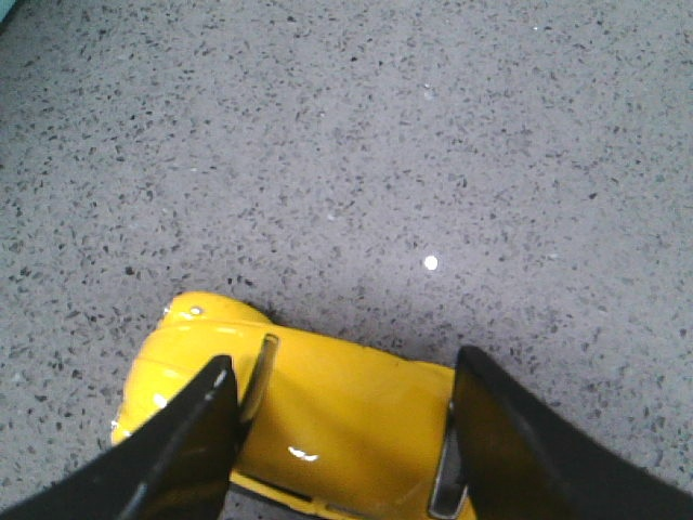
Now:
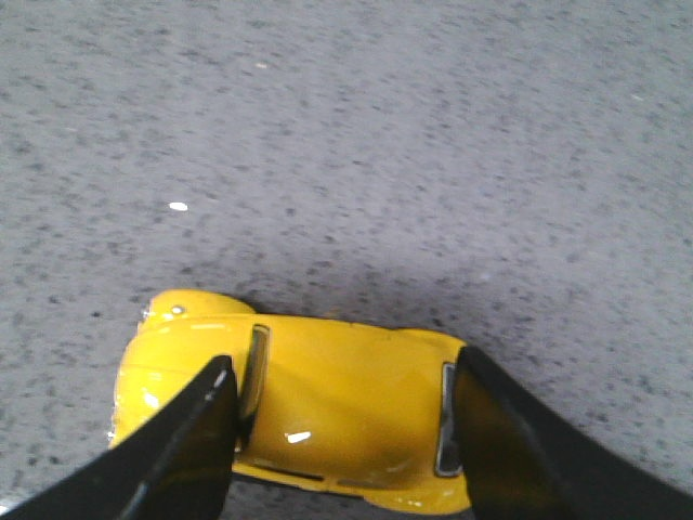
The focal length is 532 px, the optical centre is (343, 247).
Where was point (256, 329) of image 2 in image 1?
moved
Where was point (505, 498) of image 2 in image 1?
on the gripper
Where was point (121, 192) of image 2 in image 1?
[516, 294]
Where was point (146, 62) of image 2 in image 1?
[521, 162]
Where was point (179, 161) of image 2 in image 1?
[566, 266]
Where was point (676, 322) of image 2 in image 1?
out of view
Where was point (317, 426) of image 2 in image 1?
moved
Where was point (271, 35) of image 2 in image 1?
[636, 141]
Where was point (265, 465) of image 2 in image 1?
moved
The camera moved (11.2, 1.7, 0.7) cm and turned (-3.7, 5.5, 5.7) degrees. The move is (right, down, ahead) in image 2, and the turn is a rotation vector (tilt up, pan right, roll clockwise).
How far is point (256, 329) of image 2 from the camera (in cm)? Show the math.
Same point in image 1: it moved, so can't triangulate
Depth ~ 13.0 cm
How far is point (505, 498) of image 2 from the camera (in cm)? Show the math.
Same point in image 1: it moves with the camera, so can't triangulate
Depth ~ 8.6 cm
